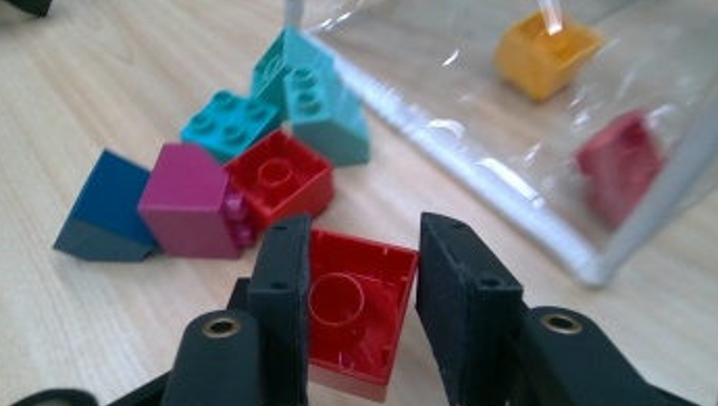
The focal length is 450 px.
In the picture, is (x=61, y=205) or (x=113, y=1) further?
(x=113, y=1)

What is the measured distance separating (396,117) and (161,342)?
0.14m

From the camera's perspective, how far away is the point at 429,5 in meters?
0.28

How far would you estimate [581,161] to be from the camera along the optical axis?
0.609 ft

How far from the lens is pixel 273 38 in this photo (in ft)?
0.86

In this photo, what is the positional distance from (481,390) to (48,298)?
160 millimetres

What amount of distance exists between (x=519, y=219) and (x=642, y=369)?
62 mm

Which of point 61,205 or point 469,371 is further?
point 61,205

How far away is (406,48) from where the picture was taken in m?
0.25

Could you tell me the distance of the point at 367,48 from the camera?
25.3 cm

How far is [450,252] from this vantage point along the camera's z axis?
0.09m

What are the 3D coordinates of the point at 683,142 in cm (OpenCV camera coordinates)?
(8.2, -1.5, 12.1)

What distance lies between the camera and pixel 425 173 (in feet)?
0.64

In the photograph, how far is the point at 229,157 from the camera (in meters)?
0.18

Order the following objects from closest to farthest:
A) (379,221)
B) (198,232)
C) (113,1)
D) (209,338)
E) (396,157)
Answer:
(209,338) → (198,232) → (379,221) → (396,157) → (113,1)

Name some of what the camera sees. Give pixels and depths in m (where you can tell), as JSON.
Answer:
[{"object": "red brick", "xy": [359, 317]}, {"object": "orange brick", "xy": [544, 57], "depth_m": 0.209}]

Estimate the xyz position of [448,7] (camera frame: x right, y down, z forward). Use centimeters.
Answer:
(5.3, -11.7, 27.7)
